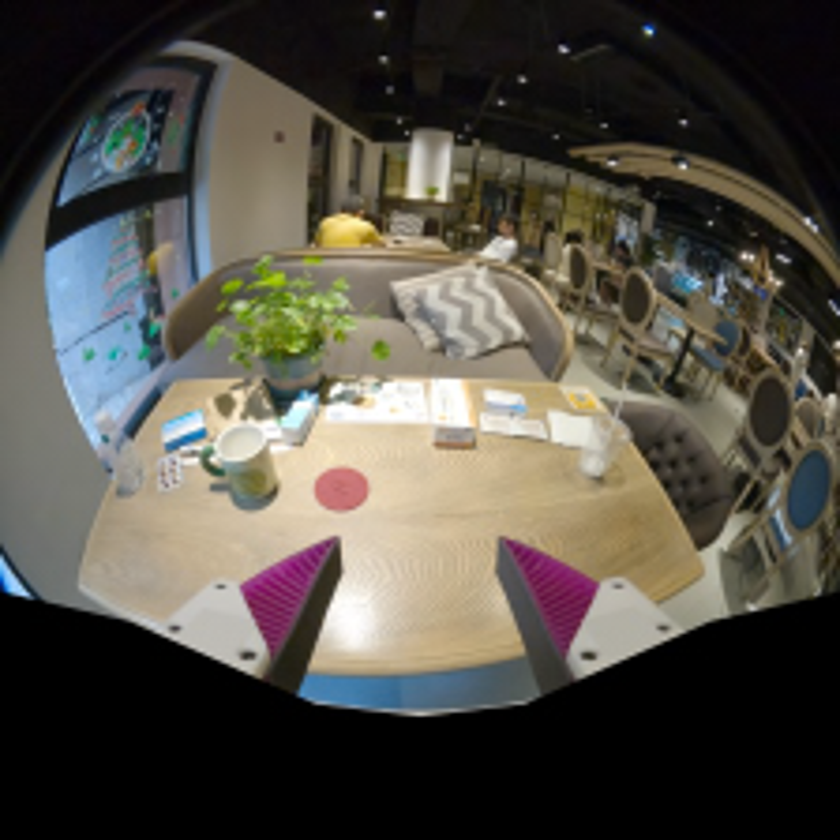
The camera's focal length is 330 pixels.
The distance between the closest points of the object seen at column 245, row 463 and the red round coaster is 61 mm.
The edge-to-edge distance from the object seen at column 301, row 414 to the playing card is 214 mm.
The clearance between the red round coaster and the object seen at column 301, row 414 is 87 mm.
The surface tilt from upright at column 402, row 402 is 88°.
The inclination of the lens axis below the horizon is 39°.
